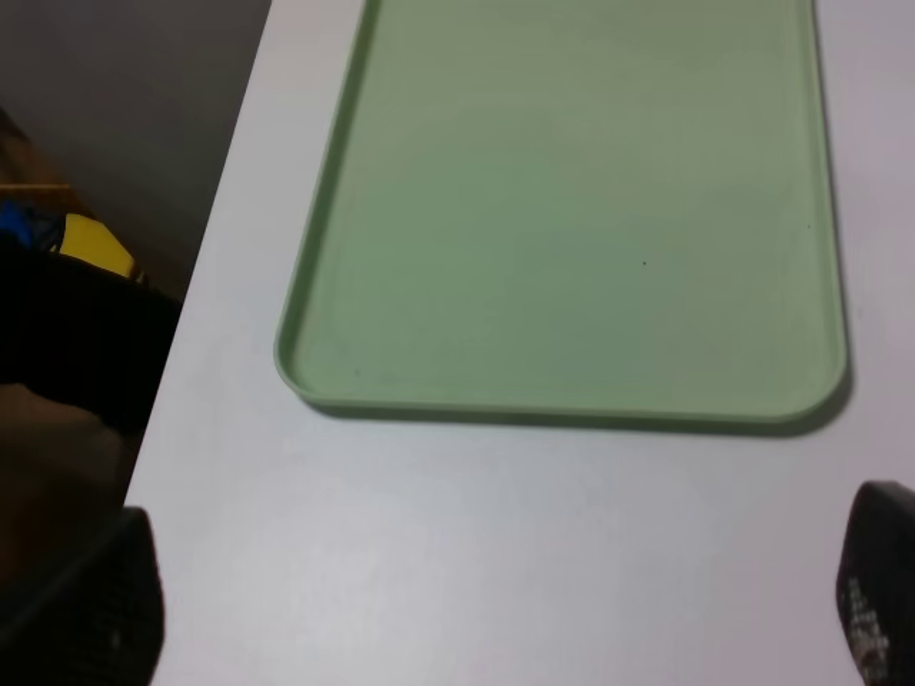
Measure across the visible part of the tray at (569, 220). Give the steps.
Actual size ≈ 26.3 cm
Edges: (312, 211), (831, 211)
Apparent size = 831 − 312 = 519 px
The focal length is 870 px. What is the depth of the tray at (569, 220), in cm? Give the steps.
Depth = focal length × actual size / apparent size = 870 × 26.3 / 519 = 44.1 cm
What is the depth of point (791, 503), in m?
0.36
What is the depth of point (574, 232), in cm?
44.3
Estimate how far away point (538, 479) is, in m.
0.38
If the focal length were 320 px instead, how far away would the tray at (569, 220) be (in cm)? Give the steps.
Depth = focal length × actual size / apparent size = 320 × 26.3 / 519 = 16.2 cm
